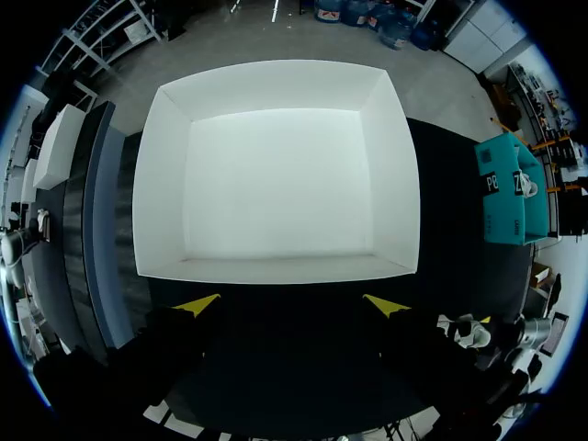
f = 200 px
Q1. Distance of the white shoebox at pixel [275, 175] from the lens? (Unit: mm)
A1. 347 mm

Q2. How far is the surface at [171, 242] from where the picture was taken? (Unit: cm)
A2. 29.8 cm

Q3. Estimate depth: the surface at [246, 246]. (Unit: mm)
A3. 347 mm

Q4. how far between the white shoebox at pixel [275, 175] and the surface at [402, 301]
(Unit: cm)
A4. 37.4 cm

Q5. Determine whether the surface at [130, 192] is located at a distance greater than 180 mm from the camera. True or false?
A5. true

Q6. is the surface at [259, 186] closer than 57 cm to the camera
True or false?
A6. true

